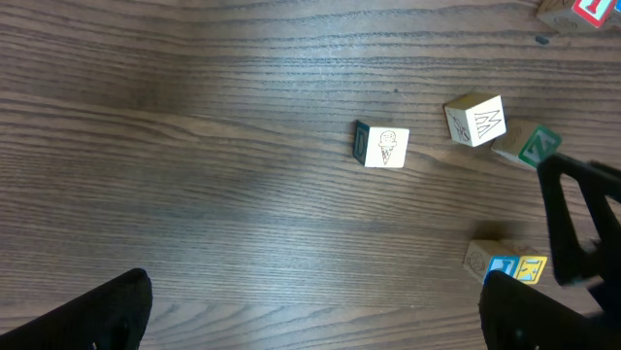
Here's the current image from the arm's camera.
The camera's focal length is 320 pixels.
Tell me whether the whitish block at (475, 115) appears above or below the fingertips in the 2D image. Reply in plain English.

In the 2D image, the whitish block at (475, 115) is above the fingertips.

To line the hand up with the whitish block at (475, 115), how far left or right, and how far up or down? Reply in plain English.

The sideways and vertical offset from the gripper's axis to the whitish block at (475, 115) is 12.1cm to the right and 1.1cm up.

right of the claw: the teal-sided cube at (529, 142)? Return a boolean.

True

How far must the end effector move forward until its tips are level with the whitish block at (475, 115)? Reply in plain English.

The approach-axis offset between the TCP and the whitish block at (475, 115) is 15.6cm.

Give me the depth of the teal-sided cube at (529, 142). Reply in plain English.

The teal-sided cube at (529, 142) appears at a camera distance of 24.5cm.

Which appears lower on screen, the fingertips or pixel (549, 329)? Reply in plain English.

Pixel (549, 329) is lower in the picture.

